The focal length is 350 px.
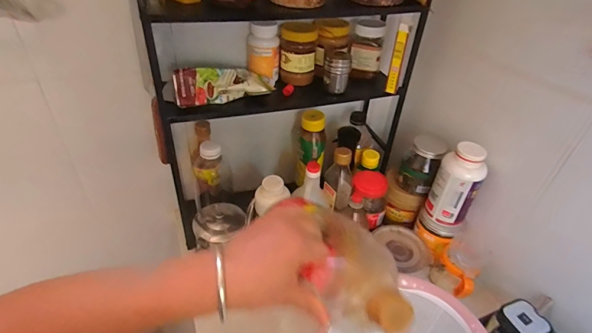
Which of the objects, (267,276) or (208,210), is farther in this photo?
(208,210)

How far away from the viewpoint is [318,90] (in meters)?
0.718

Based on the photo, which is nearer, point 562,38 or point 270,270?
point 270,270

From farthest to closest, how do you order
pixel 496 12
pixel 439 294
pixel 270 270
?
pixel 496 12 > pixel 439 294 > pixel 270 270

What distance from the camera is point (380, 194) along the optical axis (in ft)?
2.550

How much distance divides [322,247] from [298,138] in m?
0.556

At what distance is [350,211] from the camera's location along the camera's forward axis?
0.723m

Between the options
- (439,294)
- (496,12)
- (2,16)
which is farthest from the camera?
(496,12)

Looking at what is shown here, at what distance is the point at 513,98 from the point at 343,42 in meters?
0.385

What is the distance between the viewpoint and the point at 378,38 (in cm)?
73.0

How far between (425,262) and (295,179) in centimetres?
37.9

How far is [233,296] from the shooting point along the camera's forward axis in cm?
29.8

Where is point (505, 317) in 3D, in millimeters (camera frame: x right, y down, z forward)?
(370, 268, 626)

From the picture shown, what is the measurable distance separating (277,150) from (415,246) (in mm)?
401

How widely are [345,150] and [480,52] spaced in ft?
1.240

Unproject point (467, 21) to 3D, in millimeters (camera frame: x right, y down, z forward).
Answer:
(372, -316, 770)

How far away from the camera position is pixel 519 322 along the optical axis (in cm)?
61.4

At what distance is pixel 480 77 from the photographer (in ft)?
2.594

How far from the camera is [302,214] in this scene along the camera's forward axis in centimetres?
37.5

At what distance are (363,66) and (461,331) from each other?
538 millimetres

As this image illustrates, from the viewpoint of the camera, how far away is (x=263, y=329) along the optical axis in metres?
0.680

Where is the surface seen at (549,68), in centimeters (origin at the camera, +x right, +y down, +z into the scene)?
(51.1, -19.7, 71.2)

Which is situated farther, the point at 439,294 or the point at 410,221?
the point at 410,221
